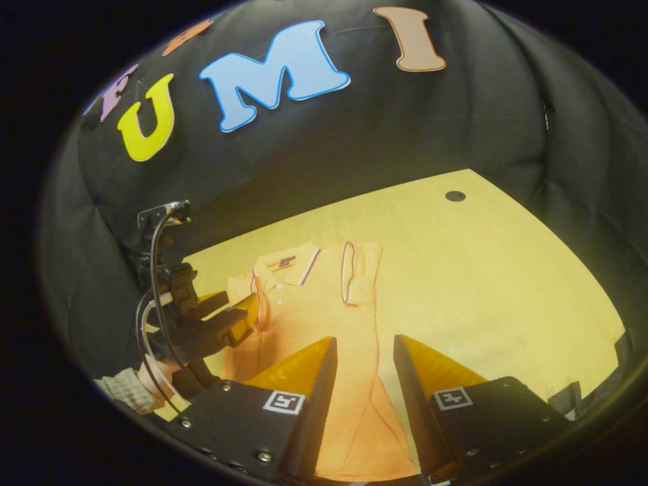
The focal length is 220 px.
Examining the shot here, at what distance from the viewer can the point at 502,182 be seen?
1.674 ft

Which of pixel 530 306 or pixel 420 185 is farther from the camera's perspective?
pixel 420 185

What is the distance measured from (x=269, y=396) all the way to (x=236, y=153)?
0.62 meters

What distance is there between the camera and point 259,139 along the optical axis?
502mm

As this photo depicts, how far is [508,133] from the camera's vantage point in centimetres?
39.6

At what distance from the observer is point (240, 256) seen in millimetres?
621

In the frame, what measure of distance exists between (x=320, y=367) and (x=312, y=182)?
574 mm

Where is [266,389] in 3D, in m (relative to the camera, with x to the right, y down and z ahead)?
(-0.030, 0.073, 0.074)

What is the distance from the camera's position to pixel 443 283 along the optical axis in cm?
31.2

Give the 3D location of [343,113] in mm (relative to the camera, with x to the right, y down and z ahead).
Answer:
(33, -373, 456)

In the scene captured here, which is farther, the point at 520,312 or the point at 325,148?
the point at 325,148

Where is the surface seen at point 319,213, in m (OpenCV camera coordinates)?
(-0.015, -0.101, 0.653)

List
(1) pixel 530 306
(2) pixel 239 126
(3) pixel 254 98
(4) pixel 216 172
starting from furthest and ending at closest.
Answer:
(4) pixel 216 172 > (2) pixel 239 126 > (3) pixel 254 98 > (1) pixel 530 306

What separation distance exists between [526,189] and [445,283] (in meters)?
0.58

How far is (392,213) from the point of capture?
0.52 meters

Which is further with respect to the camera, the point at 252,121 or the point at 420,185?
the point at 420,185

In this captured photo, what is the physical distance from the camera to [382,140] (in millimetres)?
513

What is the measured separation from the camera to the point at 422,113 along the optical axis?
1.456ft

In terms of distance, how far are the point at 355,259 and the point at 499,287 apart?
0.908ft

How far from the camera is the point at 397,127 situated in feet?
1.58

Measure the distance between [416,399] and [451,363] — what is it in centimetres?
3.8

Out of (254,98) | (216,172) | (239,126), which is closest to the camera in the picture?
(254,98)

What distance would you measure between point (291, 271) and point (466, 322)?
368mm
